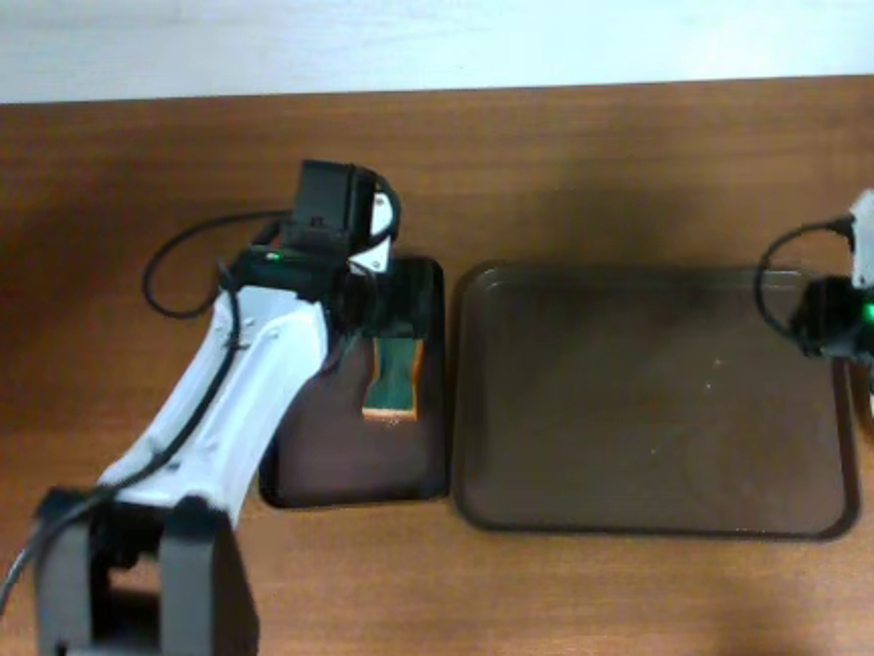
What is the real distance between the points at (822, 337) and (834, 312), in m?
0.022
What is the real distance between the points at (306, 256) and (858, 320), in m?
0.424
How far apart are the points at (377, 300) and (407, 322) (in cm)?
4.3
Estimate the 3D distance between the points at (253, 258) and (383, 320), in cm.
18.7
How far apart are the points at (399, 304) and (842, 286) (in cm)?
36.7
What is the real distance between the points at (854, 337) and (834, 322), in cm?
2.1
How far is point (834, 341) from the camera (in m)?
0.737
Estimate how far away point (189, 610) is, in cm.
45.1
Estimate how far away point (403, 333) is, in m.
0.794
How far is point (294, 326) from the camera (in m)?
0.573
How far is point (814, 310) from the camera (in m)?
0.758
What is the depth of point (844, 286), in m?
0.740
